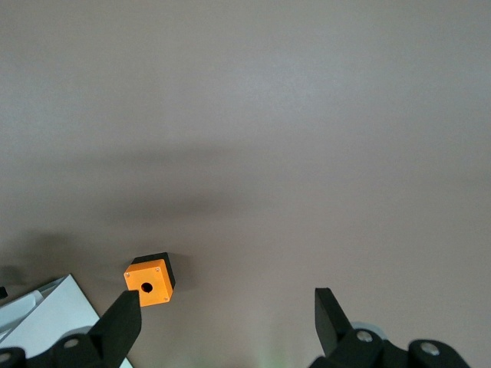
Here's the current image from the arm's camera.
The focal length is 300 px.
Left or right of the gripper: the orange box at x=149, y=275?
left
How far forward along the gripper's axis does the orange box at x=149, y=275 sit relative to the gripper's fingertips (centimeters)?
38.1
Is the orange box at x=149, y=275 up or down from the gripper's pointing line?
down
